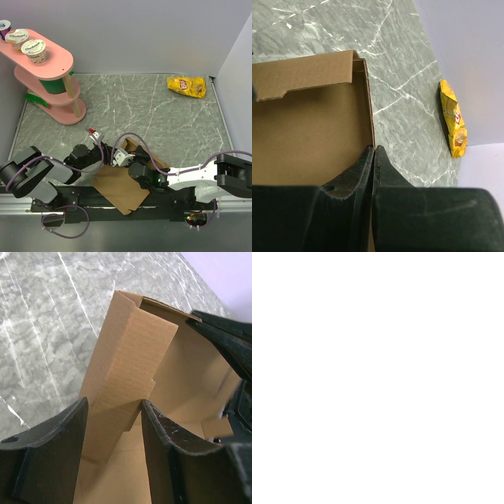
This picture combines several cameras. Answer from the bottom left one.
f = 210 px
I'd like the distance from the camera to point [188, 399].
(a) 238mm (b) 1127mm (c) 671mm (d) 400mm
a
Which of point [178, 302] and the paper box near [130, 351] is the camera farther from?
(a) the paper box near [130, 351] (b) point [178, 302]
b
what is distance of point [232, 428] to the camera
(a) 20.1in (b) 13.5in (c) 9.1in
b
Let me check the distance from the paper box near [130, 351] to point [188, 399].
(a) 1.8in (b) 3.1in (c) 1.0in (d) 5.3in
d
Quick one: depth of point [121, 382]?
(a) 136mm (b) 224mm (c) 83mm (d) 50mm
a
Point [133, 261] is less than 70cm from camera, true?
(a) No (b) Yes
b
